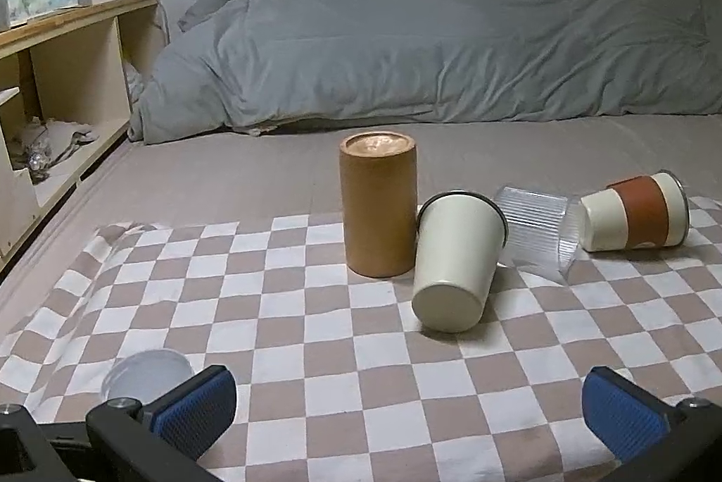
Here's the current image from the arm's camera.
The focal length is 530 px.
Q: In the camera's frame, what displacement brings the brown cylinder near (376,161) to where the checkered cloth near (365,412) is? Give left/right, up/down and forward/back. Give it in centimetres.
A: left by 0.3, then down by 18.2, then back by 9.0
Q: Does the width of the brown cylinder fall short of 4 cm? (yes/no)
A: no
